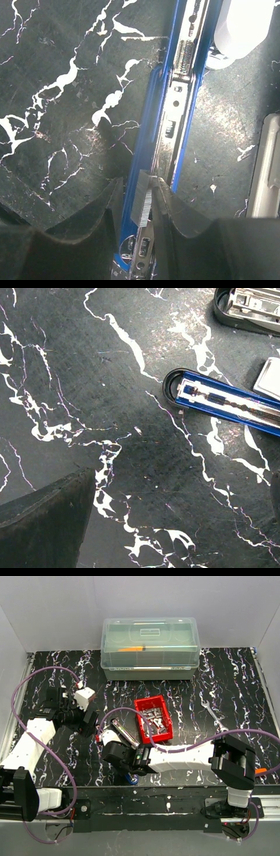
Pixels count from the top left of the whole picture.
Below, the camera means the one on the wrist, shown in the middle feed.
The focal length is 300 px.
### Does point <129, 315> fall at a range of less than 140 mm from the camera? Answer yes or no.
no

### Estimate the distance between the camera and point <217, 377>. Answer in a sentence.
The distance between the camera and point <217, 377> comes out to 230 mm.

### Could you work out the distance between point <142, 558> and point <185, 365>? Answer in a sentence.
Point <142, 558> and point <185, 365> are 170 mm apart.

